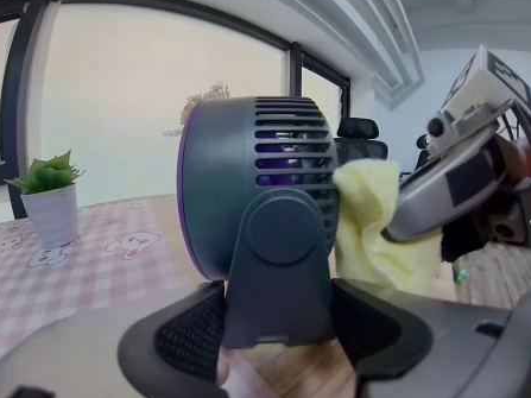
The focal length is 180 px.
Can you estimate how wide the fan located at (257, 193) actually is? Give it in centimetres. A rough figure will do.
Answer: 7 cm
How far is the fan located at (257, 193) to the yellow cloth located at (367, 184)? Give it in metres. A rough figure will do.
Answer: 0.05 m
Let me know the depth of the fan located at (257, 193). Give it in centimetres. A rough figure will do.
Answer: 6 cm
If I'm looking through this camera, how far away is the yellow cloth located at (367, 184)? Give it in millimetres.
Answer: 73 mm
